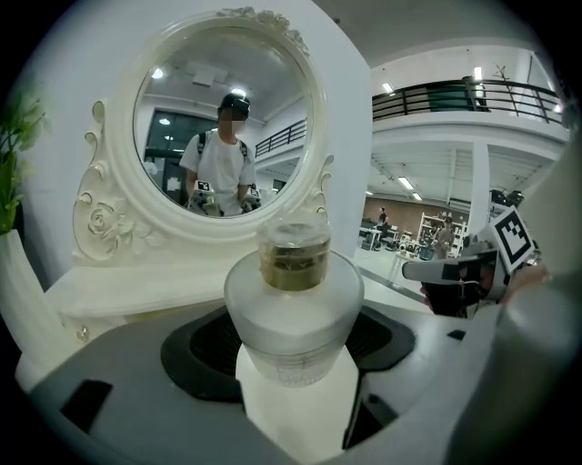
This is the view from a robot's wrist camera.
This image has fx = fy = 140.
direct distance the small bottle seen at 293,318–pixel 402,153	3.85 m
